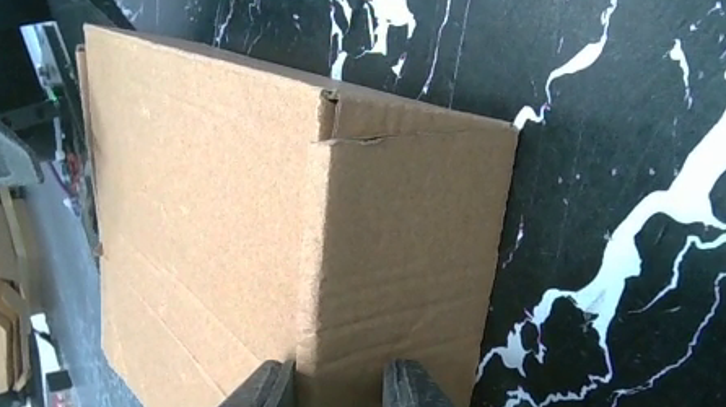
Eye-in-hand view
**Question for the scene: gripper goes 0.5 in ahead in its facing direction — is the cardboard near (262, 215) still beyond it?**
Yes

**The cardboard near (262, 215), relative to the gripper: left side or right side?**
Pretty sure it's left.

